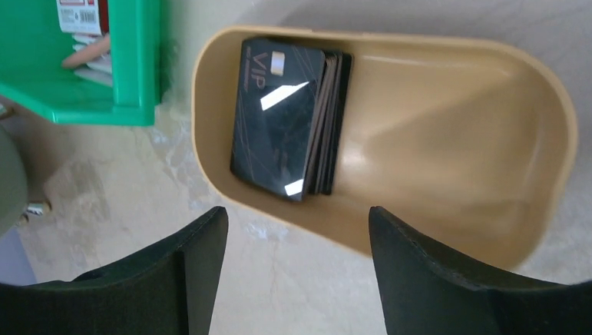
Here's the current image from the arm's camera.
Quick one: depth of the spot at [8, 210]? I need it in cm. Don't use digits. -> Forty-five centimetres
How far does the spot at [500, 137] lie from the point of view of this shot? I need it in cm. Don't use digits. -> Fifteen centimetres
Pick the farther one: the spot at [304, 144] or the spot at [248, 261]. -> The spot at [248, 261]
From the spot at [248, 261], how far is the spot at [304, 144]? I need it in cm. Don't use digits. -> Fourteen centimetres
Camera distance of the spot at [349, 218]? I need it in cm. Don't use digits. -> Nineteen centimetres
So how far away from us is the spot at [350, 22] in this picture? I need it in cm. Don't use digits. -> Nineteen centimetres
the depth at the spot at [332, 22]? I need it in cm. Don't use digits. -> Nineteen centimetres
